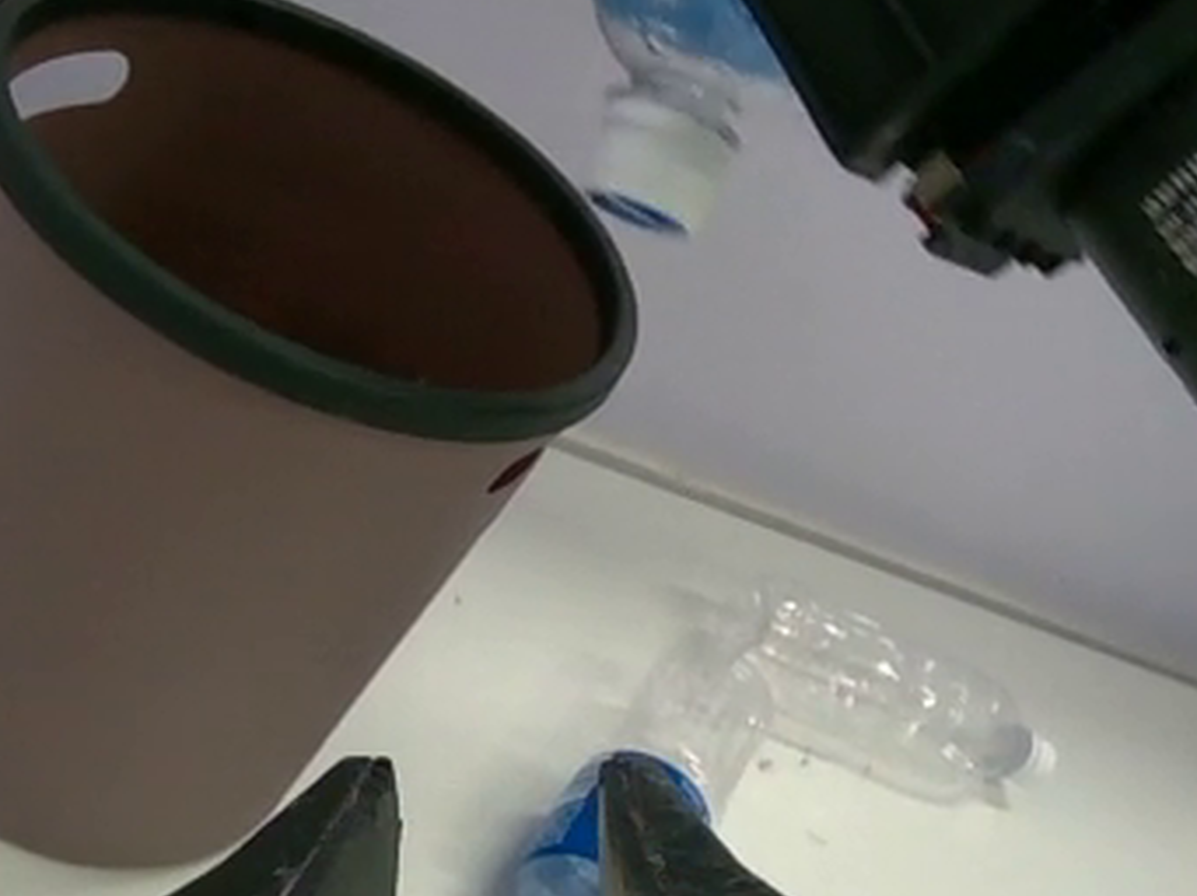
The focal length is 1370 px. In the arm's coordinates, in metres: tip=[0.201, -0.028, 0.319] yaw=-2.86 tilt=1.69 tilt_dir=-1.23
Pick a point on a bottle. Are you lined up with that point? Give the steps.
Bottle: pixel (694, 54)
Spot straight below the gripper: below the picture
Offset right in the picture ≈ 0.034 m
Offset up in the picture ≈ 0.208 m
Picture right, in the arm's axes = (cos(yaw), sin(yaw)) = (cos(-2.86), sin(-2.86)) = (-0.961, -0.278)
Picture up, in the arm's axes = (-sin(yaw), cos(yaw)) = (0.278, -0.961)
Move = offset right × picture right + offset up × picture up = 0.034 × (-0.961, -0.278) + 0.208 × (0.278, -0.961) = (0.025, -0.209) m
Goal = tip + move = (0.201, -0.028) + (0.025, -0.209) = (0.226, -0.237) m
Distance to move = √(0.025² + (-0.209)²) = 0.210 m
Lined up (within 0.02 m)? 0.210 ≥ 0.02, so no
